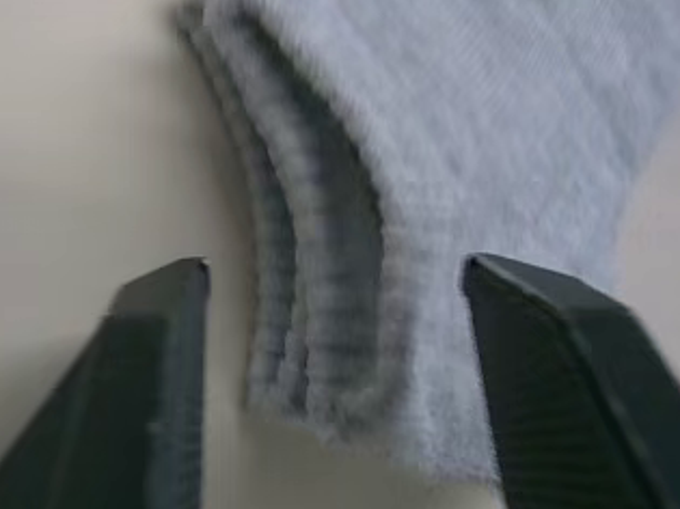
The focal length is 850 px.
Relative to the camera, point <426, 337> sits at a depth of 111mm.
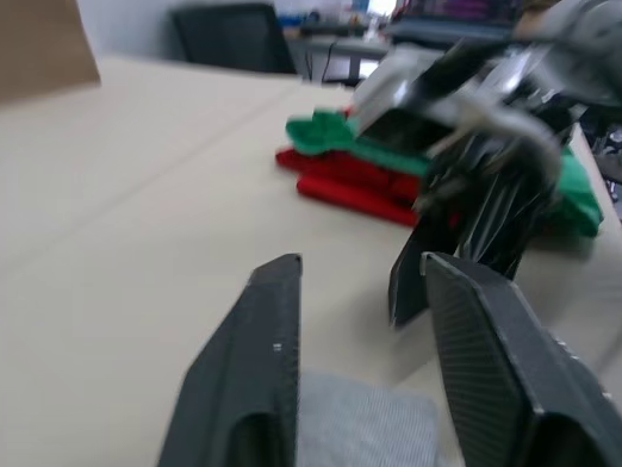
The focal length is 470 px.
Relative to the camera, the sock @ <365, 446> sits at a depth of 173mm.
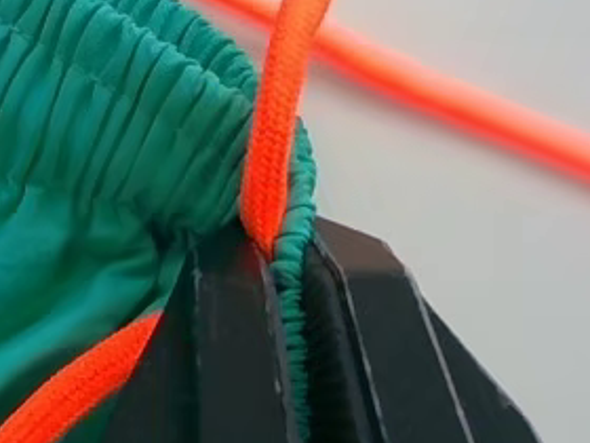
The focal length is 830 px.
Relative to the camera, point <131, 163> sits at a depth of 96mm.
